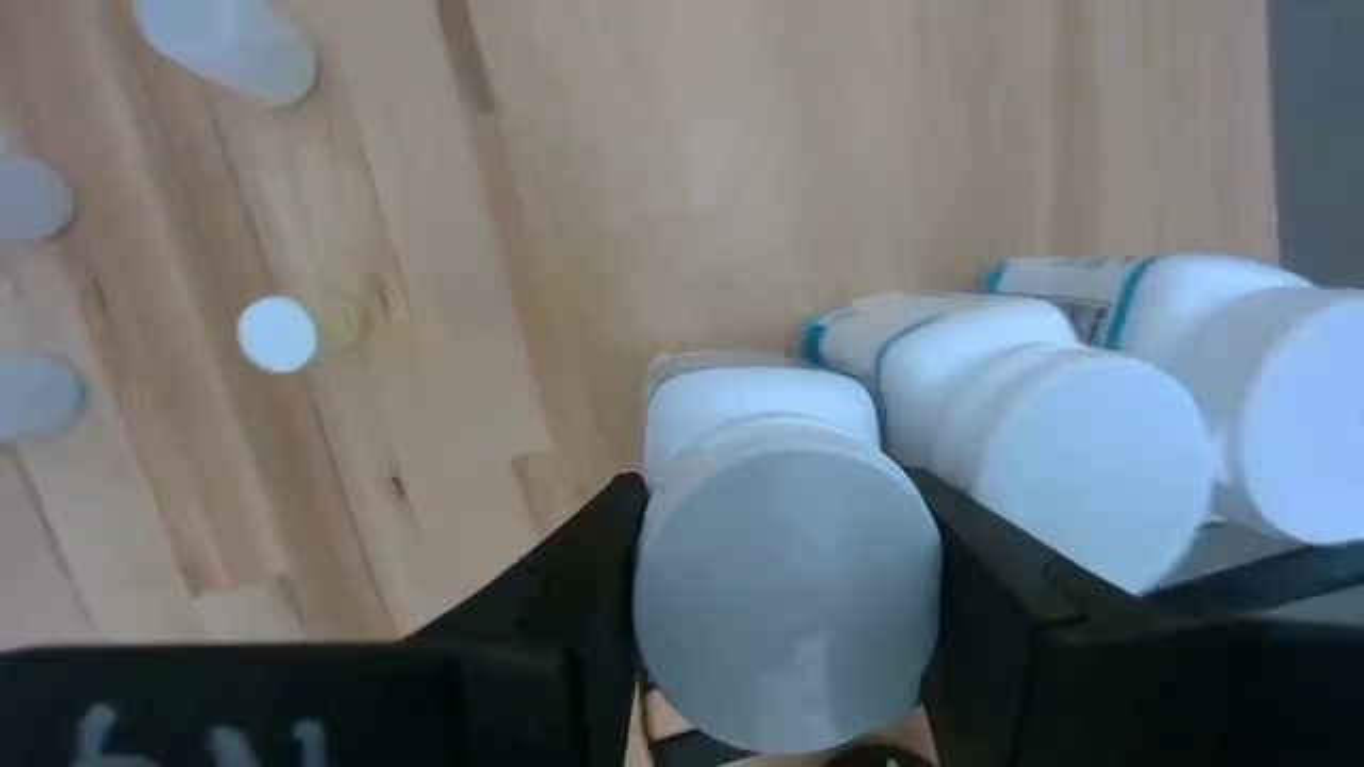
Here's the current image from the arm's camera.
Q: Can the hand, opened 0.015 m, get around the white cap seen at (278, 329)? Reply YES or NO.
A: NO.
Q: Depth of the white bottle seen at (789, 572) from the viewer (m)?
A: Close to 0.083 m.
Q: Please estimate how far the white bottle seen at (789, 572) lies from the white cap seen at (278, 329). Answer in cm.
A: Just about 22.5 cm.
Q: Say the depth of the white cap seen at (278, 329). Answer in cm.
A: Around 23.9 cm.
